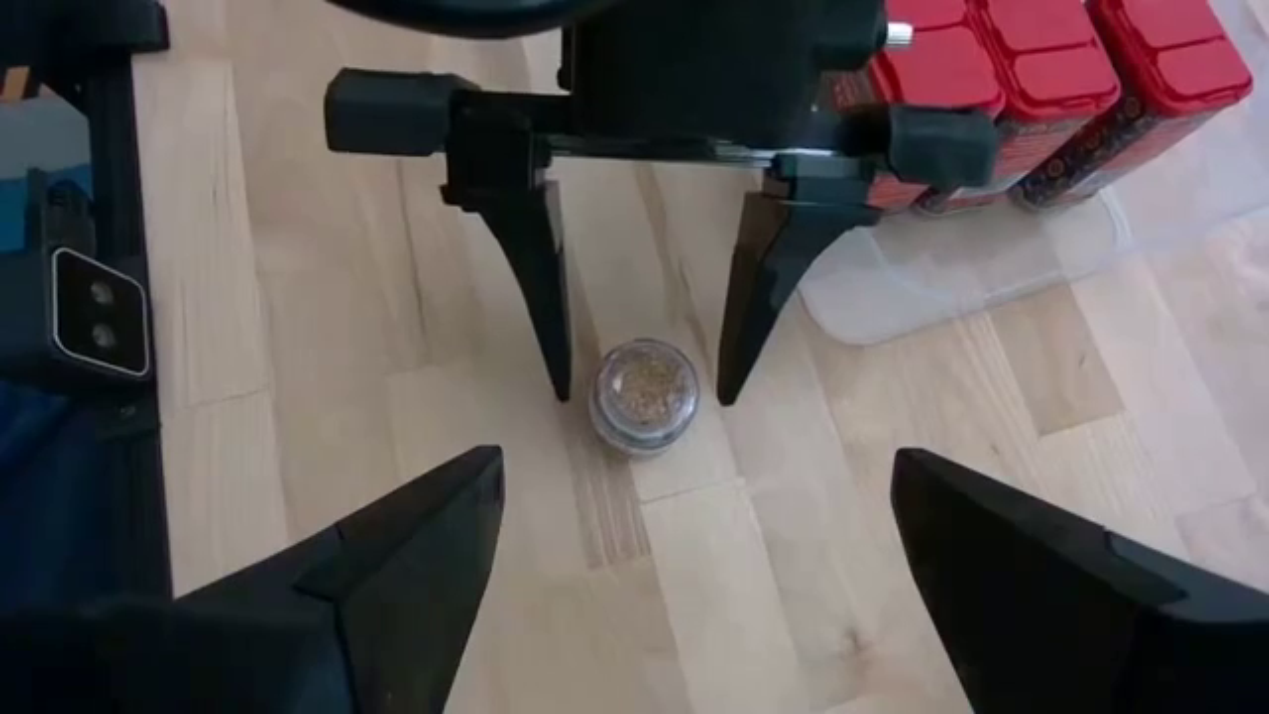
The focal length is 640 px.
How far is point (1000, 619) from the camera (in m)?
0.079
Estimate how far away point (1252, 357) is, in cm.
31.7
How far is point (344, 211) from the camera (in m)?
0.298
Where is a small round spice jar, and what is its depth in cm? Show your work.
Location: (645, 395)
Endpoints: (618, 449), (669, 346)
Span in the image = sqrt((669 - 618)**2 + (449 - 346)**2) = 115 px
Actual span ~ 4.2 cm
Distance = focal length * actual span / span in the image = 640 * 4.2 / 115 = 23.4 cm
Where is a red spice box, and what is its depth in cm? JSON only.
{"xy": [1174, 56], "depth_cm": 25.1}
